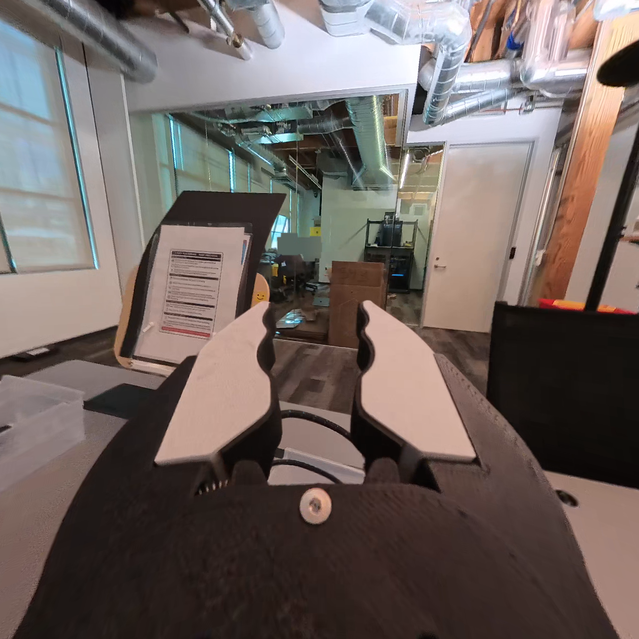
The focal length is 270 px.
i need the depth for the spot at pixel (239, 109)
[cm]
Looks like 333.2 cm.
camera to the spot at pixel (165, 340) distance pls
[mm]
557 mm.
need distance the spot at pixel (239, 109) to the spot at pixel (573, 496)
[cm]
433.5 cm
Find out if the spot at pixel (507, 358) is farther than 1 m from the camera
No.
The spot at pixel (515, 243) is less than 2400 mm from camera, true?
No.
